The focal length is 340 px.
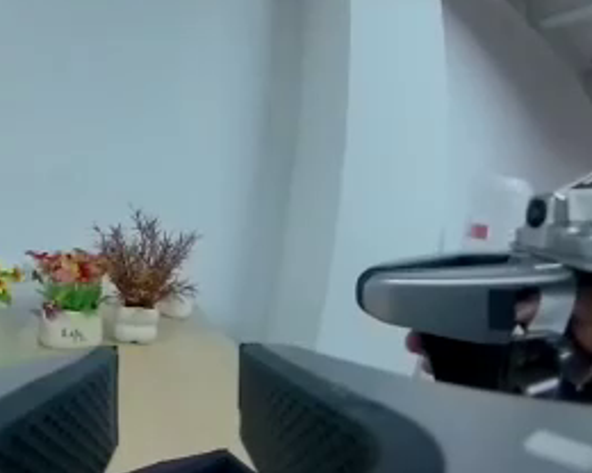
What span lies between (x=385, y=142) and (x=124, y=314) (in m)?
0.94

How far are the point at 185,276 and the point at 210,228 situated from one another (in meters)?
0.18

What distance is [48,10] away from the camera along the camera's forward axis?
69.7 cm

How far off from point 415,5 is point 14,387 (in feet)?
5.27

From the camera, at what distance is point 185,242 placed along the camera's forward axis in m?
0.71

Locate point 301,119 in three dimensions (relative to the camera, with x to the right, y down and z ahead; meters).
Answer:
(0.033, -0.417, 1.215)

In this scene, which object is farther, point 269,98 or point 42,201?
point 269,98

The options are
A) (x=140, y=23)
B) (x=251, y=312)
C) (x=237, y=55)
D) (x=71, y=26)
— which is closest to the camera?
(x=71, y=26)

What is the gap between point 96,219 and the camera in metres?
0.89

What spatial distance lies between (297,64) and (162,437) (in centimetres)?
123.5

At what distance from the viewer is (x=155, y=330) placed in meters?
0.69

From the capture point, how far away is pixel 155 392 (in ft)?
1.68

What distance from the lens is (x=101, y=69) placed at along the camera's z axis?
82.4cm

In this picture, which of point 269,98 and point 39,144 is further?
point 269,98

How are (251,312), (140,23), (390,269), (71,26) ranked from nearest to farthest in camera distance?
1. (390,269)
2. (71,26)
3. (140,23)
4. (251,312)

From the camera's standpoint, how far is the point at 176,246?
69.1 cm

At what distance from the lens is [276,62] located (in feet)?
3.83

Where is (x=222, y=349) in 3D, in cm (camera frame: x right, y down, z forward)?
(-15.4, 25.5, 75.2)

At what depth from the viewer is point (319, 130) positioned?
1140 millimetres

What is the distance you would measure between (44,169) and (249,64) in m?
0.77

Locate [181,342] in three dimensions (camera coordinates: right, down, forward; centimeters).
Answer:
(-24.4, 24.4, 73.3)

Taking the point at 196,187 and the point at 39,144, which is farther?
the point at 196,187

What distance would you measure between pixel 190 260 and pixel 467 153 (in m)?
1.59
